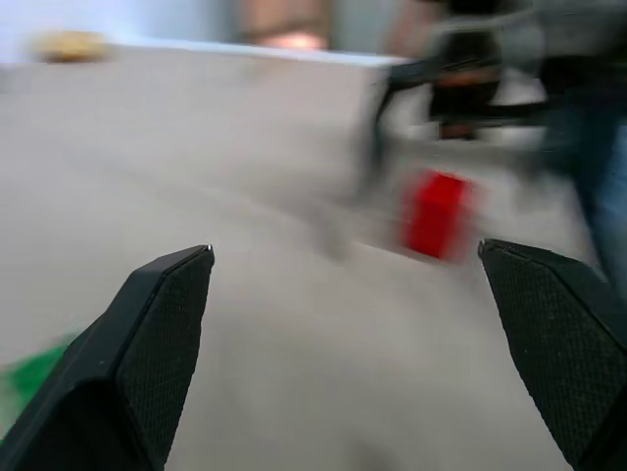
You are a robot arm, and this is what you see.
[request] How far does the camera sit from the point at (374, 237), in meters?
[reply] 0.243
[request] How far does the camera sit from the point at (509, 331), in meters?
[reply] 0.088
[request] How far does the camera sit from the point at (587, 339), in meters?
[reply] 0.063
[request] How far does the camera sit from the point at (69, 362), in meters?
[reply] 0.058
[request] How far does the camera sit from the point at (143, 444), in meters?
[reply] 0.061
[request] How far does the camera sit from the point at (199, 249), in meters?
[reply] 0.096
